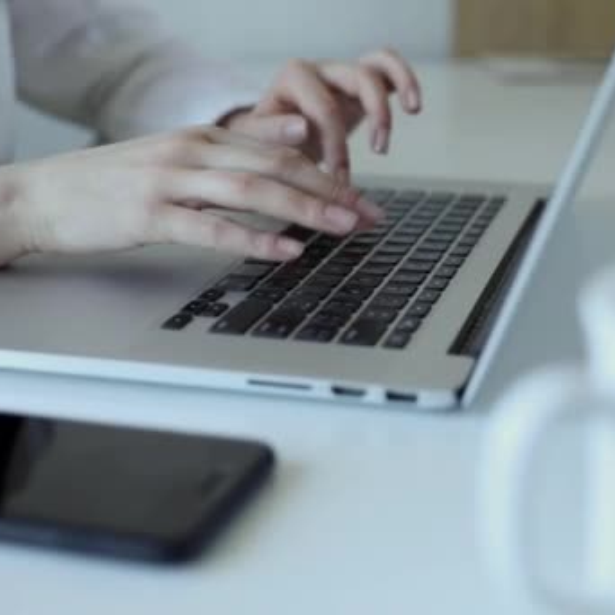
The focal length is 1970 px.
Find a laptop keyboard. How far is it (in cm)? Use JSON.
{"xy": [351, 276], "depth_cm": 93.0}
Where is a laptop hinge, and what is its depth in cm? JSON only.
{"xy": [495, 292], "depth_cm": 91.2}
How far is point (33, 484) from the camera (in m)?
0.73
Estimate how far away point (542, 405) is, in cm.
59.5
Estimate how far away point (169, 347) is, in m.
0.84
